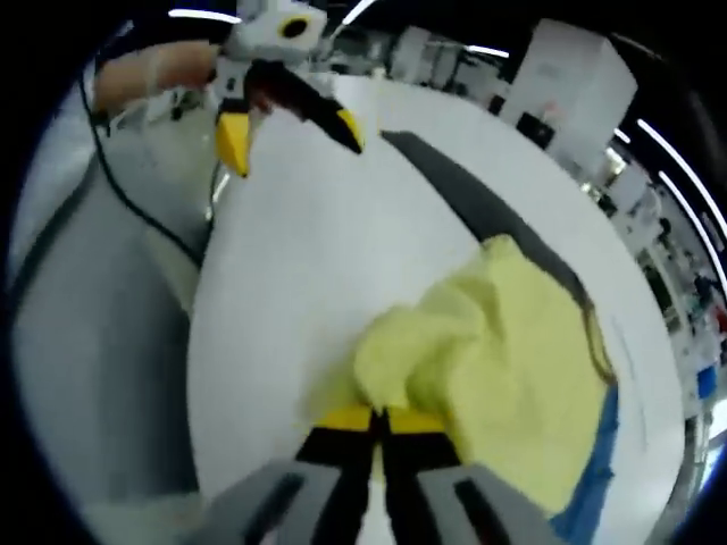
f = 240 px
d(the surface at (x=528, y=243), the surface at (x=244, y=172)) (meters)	0.339
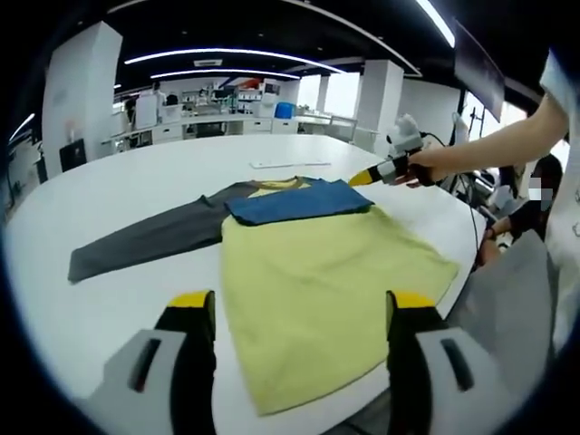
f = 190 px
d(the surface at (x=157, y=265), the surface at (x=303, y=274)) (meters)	0.207
